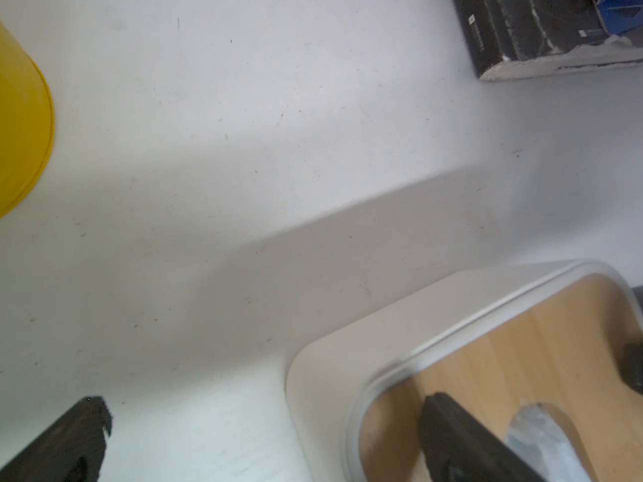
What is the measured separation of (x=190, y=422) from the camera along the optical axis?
13.5 centimetres

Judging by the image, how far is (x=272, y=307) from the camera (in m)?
0.153

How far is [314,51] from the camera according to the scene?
177 mm

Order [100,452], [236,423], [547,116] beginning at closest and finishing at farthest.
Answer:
[100,452]
[236,423]
[547,116]

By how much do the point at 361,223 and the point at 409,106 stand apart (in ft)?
0.234

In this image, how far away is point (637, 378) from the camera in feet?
0.433

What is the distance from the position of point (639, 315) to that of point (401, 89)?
134 millimetres

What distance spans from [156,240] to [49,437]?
8.0 centimetres

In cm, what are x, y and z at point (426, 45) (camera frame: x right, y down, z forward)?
(5.9, -10.8, 20.5)

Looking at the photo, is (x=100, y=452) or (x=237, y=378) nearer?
(x=100, y=452)

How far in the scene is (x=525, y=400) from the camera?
0.392 ft

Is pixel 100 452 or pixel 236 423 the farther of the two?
pixel 236 423

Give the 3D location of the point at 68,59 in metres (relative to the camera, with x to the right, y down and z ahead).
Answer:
(-0.114, -0.077, 0.131)

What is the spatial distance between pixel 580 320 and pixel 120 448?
6.78 inches

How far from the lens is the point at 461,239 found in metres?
0.194

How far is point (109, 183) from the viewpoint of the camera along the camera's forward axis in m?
0.132

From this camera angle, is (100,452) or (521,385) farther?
(521,385)

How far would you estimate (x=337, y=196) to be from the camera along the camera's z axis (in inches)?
6.72

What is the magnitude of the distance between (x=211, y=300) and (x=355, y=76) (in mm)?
133

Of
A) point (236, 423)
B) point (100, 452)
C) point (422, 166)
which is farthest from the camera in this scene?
point (422, 166)

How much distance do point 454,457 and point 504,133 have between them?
18.3 cm

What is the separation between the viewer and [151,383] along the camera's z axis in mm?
131

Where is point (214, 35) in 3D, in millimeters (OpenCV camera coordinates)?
(-54, -97, 158)
